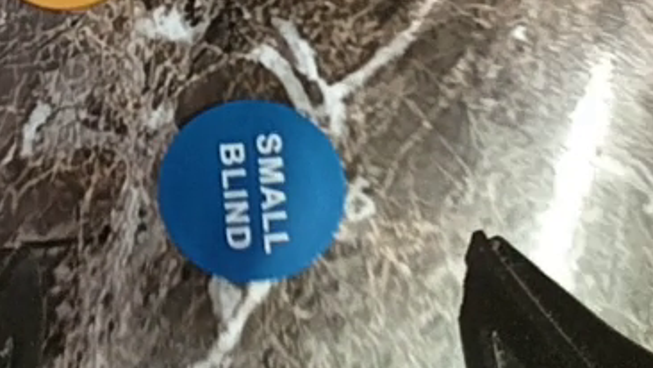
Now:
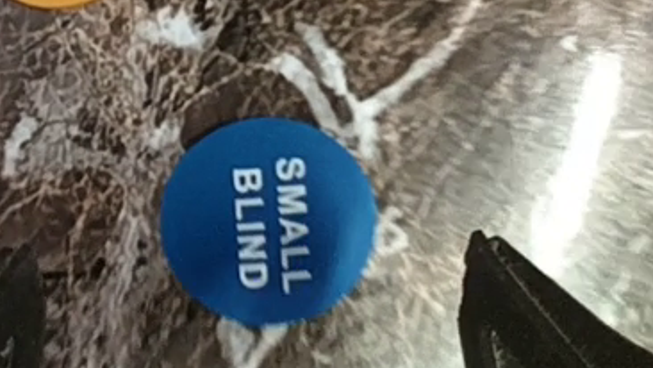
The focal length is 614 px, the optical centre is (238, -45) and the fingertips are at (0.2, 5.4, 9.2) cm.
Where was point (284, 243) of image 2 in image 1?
[265, 209]
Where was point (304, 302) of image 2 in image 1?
[284, 261]
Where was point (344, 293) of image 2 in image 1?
[319, 254]
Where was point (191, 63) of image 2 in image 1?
[183, 54]
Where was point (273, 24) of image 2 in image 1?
[253, 19]
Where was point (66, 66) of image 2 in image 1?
[76, 59]
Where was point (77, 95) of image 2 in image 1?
[85, 84]
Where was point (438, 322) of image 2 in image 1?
[404, 282]
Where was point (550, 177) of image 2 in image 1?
[504, 153]
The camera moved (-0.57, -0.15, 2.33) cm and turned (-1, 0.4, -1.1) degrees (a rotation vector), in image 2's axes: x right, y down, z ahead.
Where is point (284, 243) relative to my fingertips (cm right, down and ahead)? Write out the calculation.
Match in image 1: (265, 209)
Lens distortion: too large to triangulate
Estimated depth ≈ 12.5 cm
Right of the camera ≈ 1.0 cm
Down from the camera ≈ 6.3 cm
From the fingertips = (right, down, depth) - fingertips = (1.0, 6.3, 12.5) - (0.2, 5.4, 9.2) = (0.8, 0.9, 3.3) cm
Would the fingertips close on that exact spot? no
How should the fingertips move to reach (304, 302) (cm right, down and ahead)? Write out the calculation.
Match in image 1: (284, 261)
Lens distortion: too large to triangulate
Estimated depth ≈ 12.2 cm
Right of the camera ≈ 1.5 cm
Down from the camera ≈ 7.8 cm
From the fingertips = (right, down, depth) - fingertips = (1.5, 7.8, 12.2) - (0.2, 5.4, 9.2) = (1.3, 2.4, 3.0) cm
Would the fingertips close on that exact spot? no
